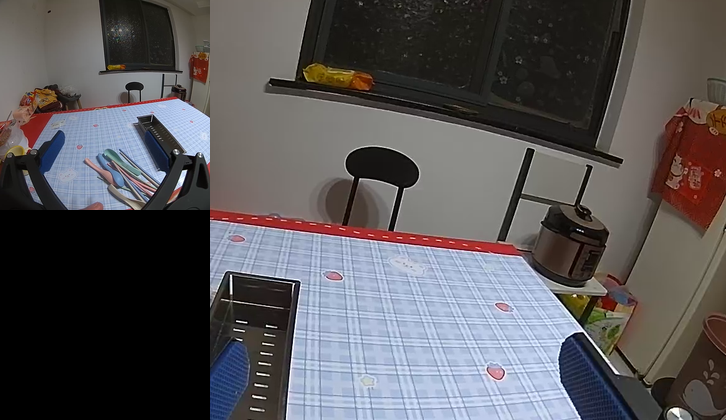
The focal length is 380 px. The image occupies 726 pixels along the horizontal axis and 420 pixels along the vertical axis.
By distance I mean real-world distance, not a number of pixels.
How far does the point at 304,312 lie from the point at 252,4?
115.8 cm

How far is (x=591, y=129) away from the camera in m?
1.826

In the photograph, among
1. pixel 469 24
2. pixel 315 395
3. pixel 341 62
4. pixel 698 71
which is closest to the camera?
pixel 315 395

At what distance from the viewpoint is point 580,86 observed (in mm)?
1741

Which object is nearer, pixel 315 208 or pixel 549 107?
pixel 315 208

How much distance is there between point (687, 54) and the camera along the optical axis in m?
1.661

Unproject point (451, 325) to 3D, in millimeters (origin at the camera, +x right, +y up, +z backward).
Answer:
(-20, -158, -510)

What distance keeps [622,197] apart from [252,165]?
5.626ft

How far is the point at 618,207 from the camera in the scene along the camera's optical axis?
189.9 cm

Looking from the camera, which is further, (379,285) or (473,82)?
(473,82)

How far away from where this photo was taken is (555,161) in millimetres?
1669

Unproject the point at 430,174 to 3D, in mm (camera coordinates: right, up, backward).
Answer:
(-146, 139, -1494)

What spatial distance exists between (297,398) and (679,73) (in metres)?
2.087

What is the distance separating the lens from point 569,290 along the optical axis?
56.92 inches

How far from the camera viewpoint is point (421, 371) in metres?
0.408

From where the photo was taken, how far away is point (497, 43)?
1.512 meters

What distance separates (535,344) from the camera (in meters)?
0.520

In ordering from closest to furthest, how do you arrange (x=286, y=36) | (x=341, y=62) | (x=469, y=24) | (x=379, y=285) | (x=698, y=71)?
1. (x=379, y=285)
2. (x=286, y=36)
3. (x=341, y=62)
4. (x=469, y=24)
5. (x=698, y=71)

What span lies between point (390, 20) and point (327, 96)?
0.396 meters

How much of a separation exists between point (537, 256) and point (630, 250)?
851mm

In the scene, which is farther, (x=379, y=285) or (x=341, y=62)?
(x=341, y=62)

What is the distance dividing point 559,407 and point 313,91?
4.027 feet

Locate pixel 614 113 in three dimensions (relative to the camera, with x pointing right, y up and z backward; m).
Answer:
(0.726, 0.465, -1.743)
